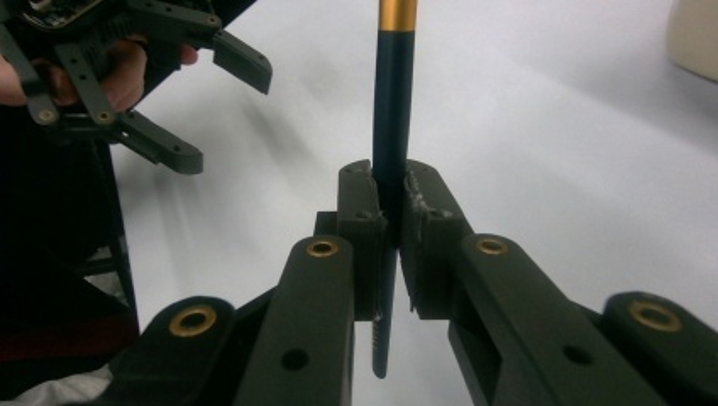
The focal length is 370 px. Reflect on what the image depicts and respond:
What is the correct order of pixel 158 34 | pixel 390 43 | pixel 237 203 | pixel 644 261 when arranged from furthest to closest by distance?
pixel 237 203 > pixel 158 34 > pixel 644 261 > pixel 390 43

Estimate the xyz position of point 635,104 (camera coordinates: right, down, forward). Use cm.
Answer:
(12.9, -4.6, 17.0)

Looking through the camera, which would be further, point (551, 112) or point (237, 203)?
point (237, 203)

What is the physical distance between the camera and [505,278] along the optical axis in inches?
2.56

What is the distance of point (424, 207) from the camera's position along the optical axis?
0.09 metres

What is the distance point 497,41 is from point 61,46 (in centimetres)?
24.1

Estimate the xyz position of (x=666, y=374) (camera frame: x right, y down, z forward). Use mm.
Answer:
(42, 23, 49)

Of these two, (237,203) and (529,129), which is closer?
(529,129)

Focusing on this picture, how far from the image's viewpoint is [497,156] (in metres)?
0.19

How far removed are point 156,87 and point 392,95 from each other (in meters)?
0.44

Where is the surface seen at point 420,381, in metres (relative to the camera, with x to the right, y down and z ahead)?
(0.026, 0.074, 0.152)

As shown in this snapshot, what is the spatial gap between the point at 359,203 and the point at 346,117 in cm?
18.0

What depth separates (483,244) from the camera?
3.01 inches

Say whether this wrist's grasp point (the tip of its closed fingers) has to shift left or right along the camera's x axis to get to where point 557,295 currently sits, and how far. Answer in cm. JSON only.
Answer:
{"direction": "right", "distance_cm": 2.4}

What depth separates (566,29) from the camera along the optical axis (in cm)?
20.9

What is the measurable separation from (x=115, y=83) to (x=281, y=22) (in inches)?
7.76

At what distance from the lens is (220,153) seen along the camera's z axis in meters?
0.31

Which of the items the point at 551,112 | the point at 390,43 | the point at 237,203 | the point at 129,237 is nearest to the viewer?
the point at 390,43

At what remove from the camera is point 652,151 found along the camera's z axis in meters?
0.16

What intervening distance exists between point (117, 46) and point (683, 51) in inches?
11.67

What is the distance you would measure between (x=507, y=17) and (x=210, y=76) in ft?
0.96

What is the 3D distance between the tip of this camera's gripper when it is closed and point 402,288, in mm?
75

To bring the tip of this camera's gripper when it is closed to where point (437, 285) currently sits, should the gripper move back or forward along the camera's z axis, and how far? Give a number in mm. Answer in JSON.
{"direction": "back", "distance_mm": 28}

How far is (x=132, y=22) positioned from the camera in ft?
0.68

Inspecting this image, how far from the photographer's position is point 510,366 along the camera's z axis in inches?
2.16

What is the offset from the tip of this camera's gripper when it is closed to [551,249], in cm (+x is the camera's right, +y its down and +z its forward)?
(7.3, 1.3, 4.3)

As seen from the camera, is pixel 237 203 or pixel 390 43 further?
pixel 237 203
